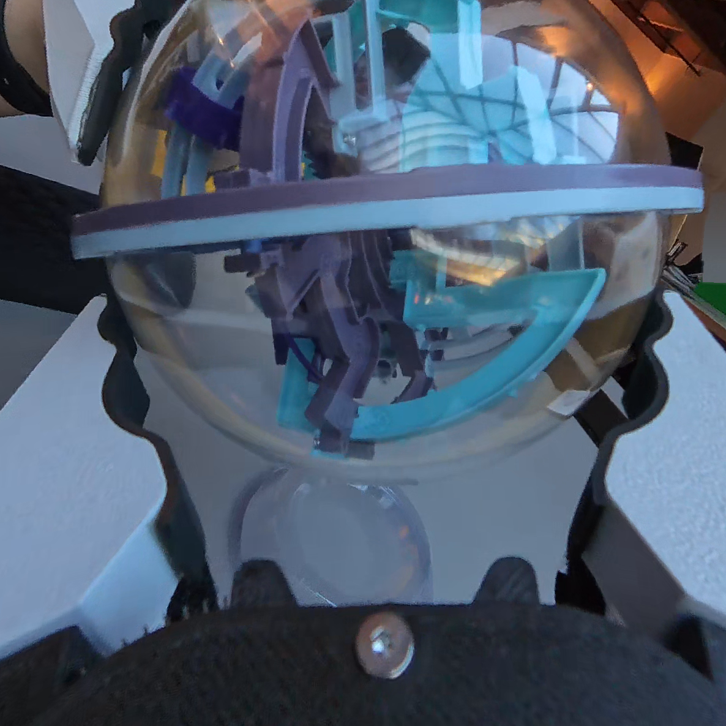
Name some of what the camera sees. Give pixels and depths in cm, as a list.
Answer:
- maze ball (377,108): 8.6 cm

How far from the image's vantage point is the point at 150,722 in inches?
2.01

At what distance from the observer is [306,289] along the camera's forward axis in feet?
0.290

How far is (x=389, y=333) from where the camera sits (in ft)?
0.300

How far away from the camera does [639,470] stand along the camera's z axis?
7.3cm

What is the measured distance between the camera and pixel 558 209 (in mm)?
74

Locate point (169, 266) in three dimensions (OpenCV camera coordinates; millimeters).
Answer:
(-36, -19, 94)

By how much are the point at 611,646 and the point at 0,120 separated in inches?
21.32

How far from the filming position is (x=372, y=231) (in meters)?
0.081

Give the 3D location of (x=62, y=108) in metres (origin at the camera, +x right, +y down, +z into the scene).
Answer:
(-0.066, -0.058, 0.108)

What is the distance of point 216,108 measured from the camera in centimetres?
9.2

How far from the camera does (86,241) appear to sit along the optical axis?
92 mm

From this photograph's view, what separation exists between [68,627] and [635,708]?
0.197 ft
